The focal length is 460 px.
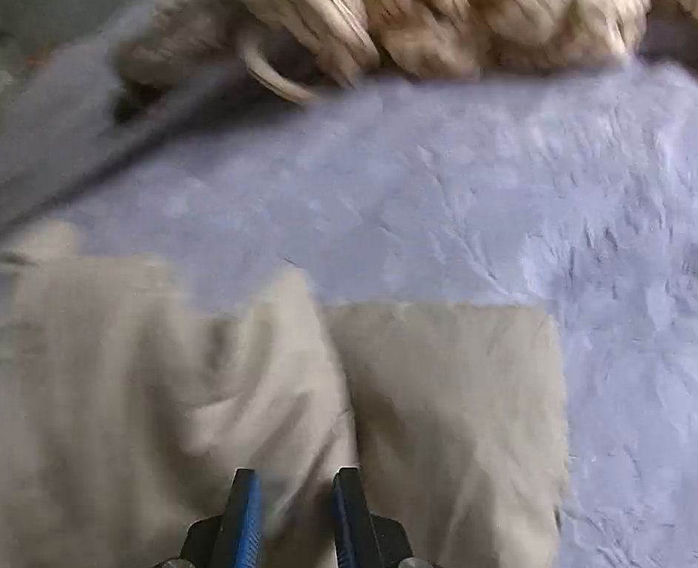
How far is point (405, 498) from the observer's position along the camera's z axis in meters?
0.121

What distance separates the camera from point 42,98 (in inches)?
30.30

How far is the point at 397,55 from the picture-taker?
396mm

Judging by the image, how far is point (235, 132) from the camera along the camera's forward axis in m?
0.440

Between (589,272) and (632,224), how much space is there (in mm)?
51

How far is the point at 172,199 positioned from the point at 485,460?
383 mm

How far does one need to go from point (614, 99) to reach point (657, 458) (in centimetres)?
28.1

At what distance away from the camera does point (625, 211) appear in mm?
254

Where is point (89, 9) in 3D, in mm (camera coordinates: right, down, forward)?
(-755, -910, 1068)

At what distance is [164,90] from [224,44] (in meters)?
0.087

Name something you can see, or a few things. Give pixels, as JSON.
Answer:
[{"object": "jacket", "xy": [176, 420]}]

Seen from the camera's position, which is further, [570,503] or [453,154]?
[453,154]

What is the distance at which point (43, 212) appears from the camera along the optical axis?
1.669ft

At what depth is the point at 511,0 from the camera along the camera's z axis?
0.315 meters

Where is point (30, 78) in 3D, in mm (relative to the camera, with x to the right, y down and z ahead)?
(-856, -637, 965)

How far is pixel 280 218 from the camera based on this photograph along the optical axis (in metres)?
0.342

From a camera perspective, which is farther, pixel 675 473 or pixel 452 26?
pixel 452 26

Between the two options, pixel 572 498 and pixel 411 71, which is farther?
pixel 411 71
